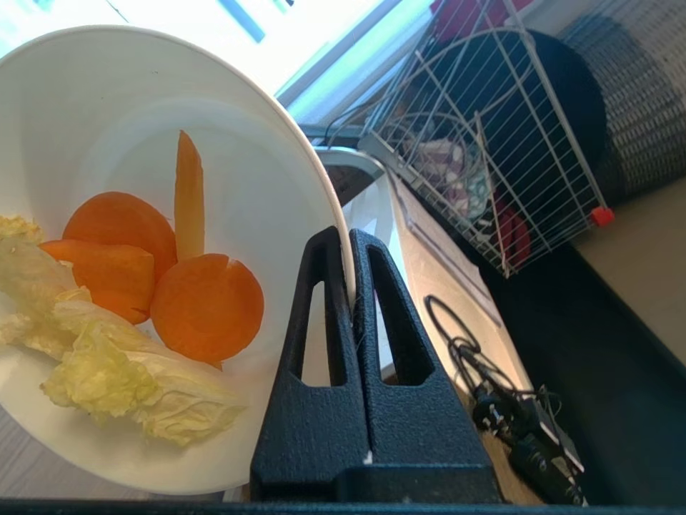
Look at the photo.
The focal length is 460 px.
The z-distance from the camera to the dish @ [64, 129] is 136 millimeters.
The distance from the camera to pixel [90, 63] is 119 millimeters.
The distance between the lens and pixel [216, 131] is 145 millimeters.
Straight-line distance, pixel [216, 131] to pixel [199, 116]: 7 millimeters.
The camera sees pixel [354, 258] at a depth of 117 millimeters.
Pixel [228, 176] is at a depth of 152 millimeters.
